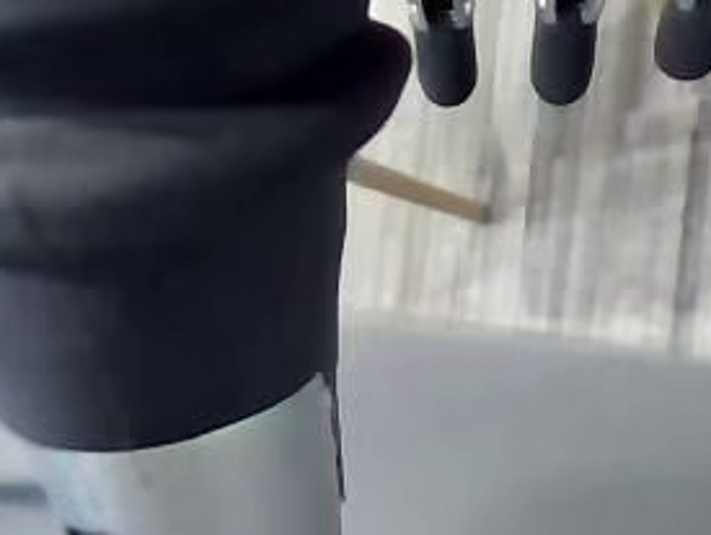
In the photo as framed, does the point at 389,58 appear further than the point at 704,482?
No

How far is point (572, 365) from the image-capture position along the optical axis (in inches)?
10.78

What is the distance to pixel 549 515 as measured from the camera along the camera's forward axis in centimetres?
26.3

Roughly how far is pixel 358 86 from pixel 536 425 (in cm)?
23.0

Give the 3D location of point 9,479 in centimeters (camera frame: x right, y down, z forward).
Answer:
(-7.9, 5.0, 19.7)

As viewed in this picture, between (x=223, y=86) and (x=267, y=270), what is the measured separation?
1.2cm

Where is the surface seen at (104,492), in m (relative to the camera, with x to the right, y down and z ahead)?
(-0.019, 0.017, 0.064)

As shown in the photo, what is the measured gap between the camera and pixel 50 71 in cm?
4.4

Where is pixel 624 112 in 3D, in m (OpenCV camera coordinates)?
(0.212, -0.124, 0.593)

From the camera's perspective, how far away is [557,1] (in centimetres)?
15.5

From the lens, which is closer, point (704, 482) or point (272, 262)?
point (272, 262)

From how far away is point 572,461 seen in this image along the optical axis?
269 millimetres

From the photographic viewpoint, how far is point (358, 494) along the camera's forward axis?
233mm

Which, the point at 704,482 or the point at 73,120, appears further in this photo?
the point at 704,482

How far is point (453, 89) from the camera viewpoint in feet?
0.517

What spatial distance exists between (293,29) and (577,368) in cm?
24.7

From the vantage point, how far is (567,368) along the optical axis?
27.2cm

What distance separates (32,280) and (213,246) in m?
0.011

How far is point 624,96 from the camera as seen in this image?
0.596m

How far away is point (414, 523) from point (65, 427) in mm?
197
